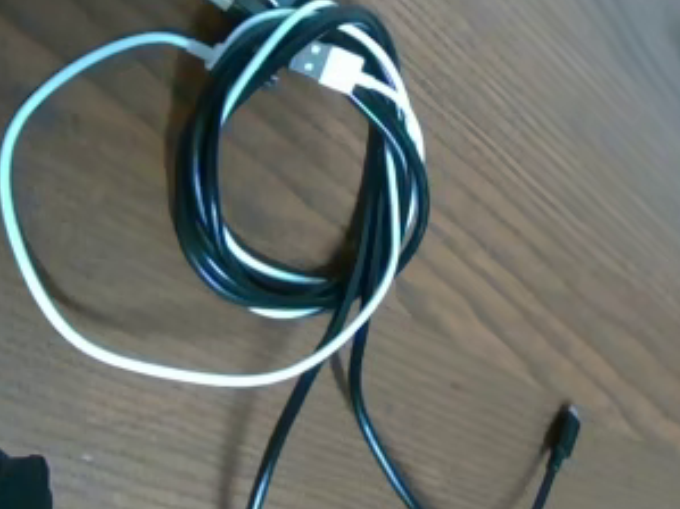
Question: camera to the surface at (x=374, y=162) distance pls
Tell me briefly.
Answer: Around 28.4 centimetres.

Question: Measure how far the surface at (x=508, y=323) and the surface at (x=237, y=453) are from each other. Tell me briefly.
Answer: Somewhere around 14.7 centimetres.

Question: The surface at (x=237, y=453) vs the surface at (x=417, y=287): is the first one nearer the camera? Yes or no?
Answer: Yes.

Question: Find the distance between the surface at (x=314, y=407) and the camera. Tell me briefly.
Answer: 27.0 centimetres or so.

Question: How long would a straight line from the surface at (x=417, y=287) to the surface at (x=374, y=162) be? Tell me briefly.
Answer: 5.6 centimetres or so.

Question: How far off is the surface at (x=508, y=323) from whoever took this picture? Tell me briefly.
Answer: Roughly 33.9 centimetres.

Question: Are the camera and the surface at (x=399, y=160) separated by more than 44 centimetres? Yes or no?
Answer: No.

